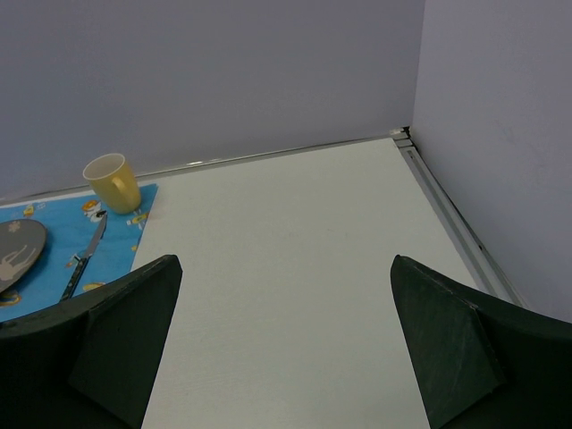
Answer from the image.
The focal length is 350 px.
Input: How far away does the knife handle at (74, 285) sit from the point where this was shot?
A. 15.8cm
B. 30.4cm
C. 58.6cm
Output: C. 58.6cm
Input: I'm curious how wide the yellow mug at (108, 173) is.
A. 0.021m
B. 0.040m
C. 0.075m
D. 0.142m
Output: C. 0.075m
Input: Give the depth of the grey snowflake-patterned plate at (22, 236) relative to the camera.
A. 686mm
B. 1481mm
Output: A. 686mm
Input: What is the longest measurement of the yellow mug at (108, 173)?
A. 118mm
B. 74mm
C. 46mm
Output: A. 118mm
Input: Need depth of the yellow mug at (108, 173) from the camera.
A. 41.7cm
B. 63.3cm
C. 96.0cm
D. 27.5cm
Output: B. 63.3cm
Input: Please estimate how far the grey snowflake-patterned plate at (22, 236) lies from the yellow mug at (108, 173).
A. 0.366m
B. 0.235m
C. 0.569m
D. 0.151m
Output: B. 0.235m
